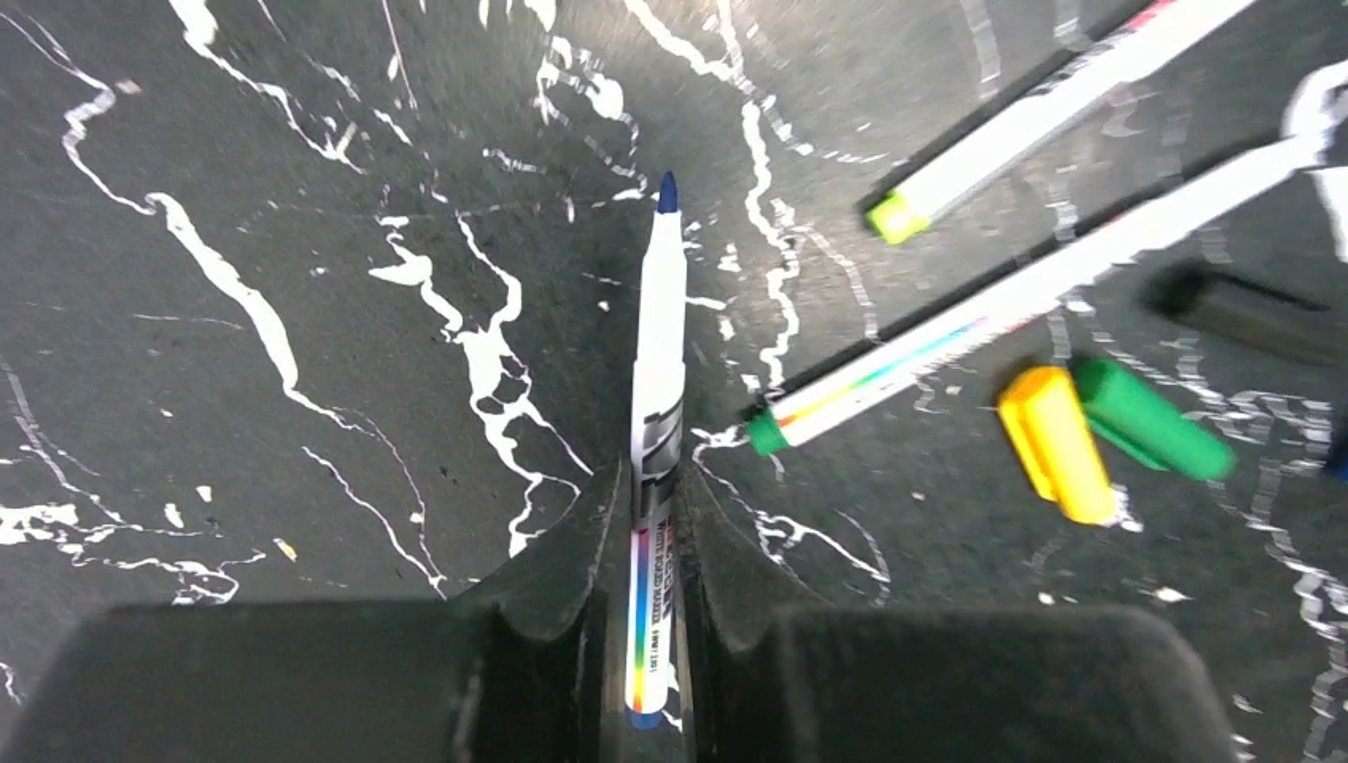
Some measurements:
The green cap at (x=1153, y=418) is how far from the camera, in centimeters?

about 15.6 centimeters

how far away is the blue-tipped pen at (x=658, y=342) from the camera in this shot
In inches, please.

about 5.1 inches

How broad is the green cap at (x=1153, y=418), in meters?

about 0.016 meters

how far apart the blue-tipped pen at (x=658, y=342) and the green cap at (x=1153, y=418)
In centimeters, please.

about 11.7 centimeters

